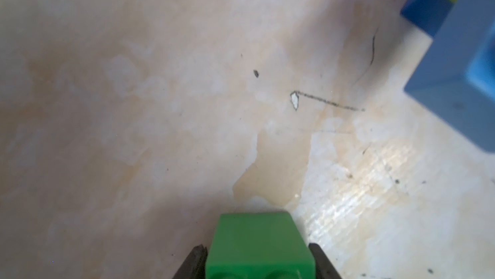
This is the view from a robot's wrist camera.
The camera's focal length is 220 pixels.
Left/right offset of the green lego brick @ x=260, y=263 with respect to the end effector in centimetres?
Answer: Right by 0.2 centimetres
